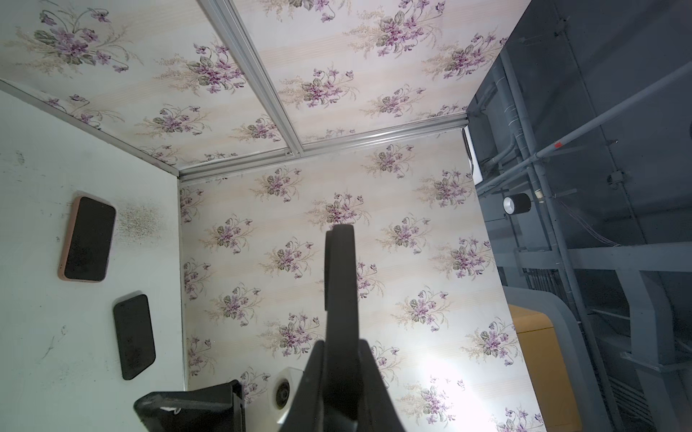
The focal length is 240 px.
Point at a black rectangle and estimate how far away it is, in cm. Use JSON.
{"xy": [131, 311], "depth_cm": 52.3}
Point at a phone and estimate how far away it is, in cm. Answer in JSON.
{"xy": [92, 218], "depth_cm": 47.5}
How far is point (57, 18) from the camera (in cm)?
35.6
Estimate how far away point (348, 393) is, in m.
0.066
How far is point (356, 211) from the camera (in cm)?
80.4
